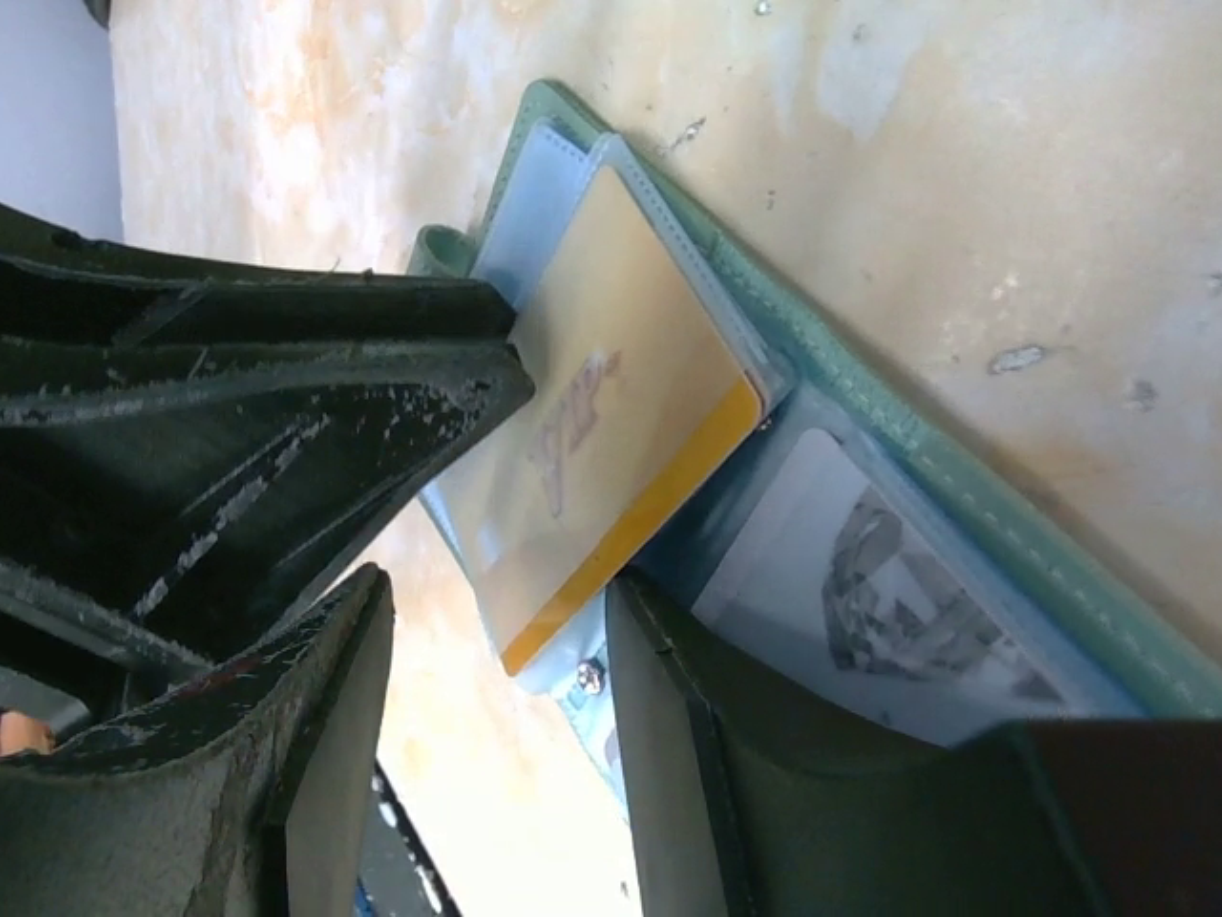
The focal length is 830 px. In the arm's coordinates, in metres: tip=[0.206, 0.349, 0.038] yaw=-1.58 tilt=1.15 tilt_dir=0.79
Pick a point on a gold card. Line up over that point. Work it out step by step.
Gold card: at (571, 486)
Where the gripper would land: (535, 571)
Gap right in the picture ≈ 0.009 m
Gap up in the picture ≈ 0.018 m
Picture right, in the arm's axes = (cos(yaw), sin(yaw)) = (cos(-1.58), sin(-1.58)) = (-0.009, -1.000)
Picture up, in the arm's axes = (-sin(yaw), cos(yaw)) = (1.000, -0.009)
Move = gap right × picture right + gap up × picture up = 0.009 × (-0.009, -1.000) + 0.018 × (1.000, -0.009) = (0.018, -0.009) m
New position = tip + move = (0.206, 0.349) + (0.018, -0.009) = (0.224, 0.340) m
Length of the move = √(0.018² + (-0.009)²) = 0.02012 m
Lined up to begin with (within 0.02 m)? 0.02012 ≥ 0.02, so no
